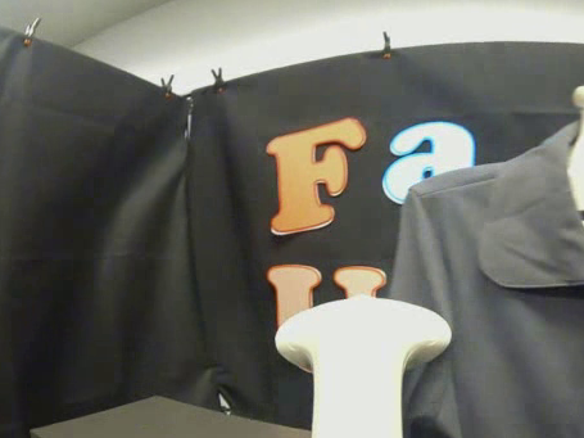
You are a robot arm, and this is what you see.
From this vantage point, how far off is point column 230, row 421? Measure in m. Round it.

About 0.64 m

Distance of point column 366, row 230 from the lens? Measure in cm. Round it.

About 103 cm

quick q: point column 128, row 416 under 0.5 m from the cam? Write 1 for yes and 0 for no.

0

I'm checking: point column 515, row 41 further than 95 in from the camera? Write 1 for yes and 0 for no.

0

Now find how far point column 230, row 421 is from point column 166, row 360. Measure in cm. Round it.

About 52 cm

